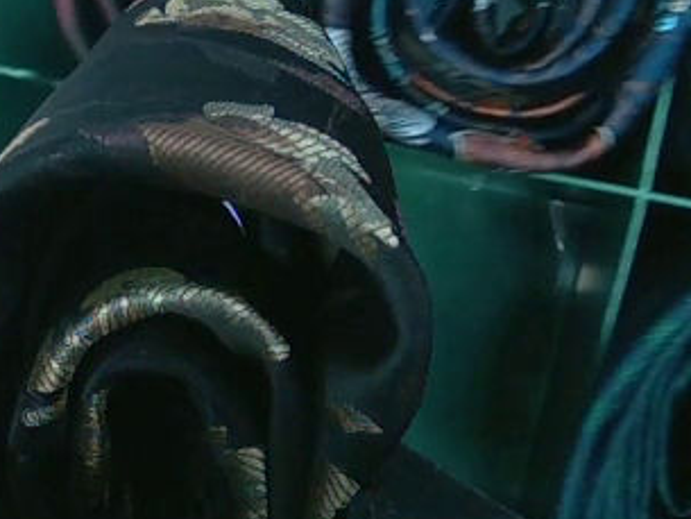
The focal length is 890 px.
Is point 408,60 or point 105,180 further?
point 408,60

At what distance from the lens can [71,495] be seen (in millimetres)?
88

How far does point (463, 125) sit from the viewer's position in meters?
0.153

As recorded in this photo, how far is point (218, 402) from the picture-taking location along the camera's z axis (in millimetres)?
92

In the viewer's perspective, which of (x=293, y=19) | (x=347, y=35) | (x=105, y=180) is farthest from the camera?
(x=347, y=35)

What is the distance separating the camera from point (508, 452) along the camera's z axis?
22.0 centimetres

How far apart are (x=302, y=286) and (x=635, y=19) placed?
0.088 meters

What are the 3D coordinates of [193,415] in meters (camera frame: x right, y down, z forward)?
(-0.017, 0.018, 0.099)

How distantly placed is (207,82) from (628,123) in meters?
0.082

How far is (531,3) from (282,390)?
0.098 m

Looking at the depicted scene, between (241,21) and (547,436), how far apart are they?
0.129 meters

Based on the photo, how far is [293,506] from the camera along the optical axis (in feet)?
0.281

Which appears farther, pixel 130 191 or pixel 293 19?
pixel 293 19

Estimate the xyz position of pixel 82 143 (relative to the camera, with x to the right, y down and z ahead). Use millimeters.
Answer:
(-24, -10, 78)

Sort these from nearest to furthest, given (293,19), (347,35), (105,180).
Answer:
(105,180) < (293,19) < (347,35)

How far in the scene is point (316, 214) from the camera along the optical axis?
8.3 cm

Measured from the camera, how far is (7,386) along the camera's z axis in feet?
0.294

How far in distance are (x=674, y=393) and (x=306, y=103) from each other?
114 mm

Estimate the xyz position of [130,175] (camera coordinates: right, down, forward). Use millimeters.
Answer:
(-20, -8, 79)

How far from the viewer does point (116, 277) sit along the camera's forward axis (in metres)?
0.090

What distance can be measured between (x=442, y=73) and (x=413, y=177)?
0.229ft

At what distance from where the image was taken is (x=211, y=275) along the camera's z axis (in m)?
0.092
